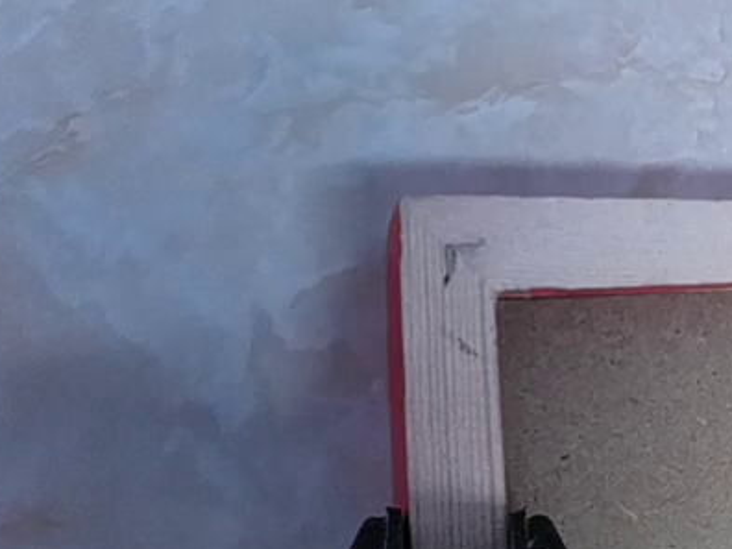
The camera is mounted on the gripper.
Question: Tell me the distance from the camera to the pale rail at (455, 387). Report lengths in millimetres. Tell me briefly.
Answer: Around 95 millimetres.

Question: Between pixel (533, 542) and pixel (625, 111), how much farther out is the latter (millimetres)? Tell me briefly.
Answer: Looks like 51 millimetres.

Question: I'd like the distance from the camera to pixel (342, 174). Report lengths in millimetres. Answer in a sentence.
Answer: It's about 124 millimetres away.

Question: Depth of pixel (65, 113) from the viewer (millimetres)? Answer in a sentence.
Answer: I'd say 123 millimetres.

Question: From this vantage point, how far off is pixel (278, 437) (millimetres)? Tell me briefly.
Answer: Roughly 112 millimetres from the viewpoint.

